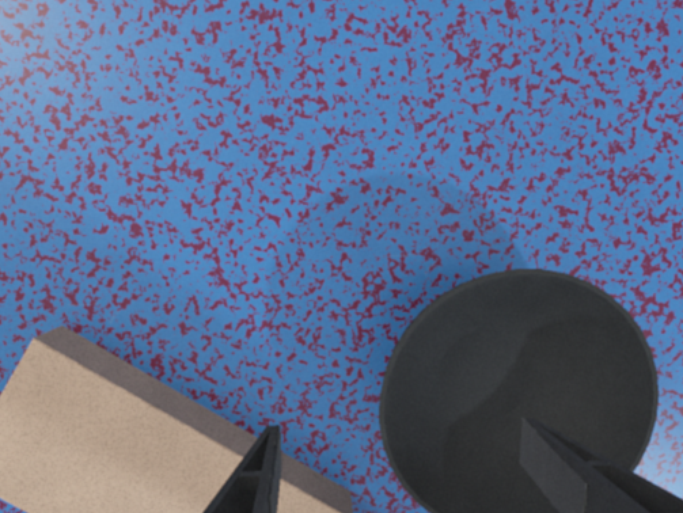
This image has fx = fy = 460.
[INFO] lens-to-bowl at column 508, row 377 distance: 0.311 metres.
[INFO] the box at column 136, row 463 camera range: 0.273 metres.
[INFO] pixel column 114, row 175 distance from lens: 0.288 metres.
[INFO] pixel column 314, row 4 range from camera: 0.285 metres.
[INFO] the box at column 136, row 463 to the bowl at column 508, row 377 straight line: 0.247 metres.
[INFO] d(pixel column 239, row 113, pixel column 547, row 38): 0.199 metres.
